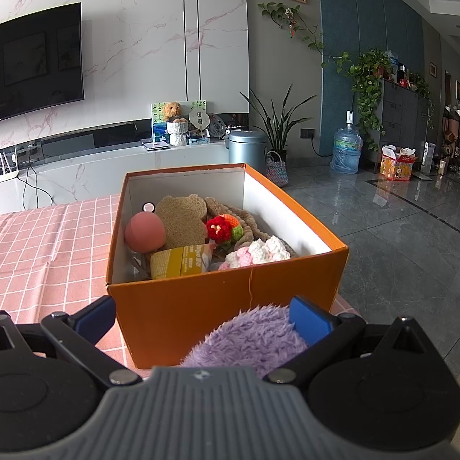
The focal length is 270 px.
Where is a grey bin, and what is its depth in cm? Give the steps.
Location: (246, 145)
Edges: (228, 150), (264, 153)
Apparent size = √((264 − 228)² + (153 − 150)²) = 36 px
Physical size ≈ 21.7 cm
Depth = focal length × physical size / apparent size = 270 × 21.7 / 36 = 162.8 cm
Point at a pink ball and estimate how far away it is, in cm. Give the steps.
Location: (145, 235)
Edges: (144, 211), (144, 253)
Apparent size = 253 − 211 = 42 px
Physical size ≈ 5.1 cm
Depth = focal length × physical size / apparent size = 270 × 5.1 / 42 = 32.8 cm
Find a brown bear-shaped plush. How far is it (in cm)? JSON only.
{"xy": [171, 110], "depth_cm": 161.5}
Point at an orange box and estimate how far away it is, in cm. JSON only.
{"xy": [164, 316], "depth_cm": 20.9}
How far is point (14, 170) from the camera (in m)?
1.469
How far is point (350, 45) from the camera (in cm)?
177.5
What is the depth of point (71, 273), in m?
0.382
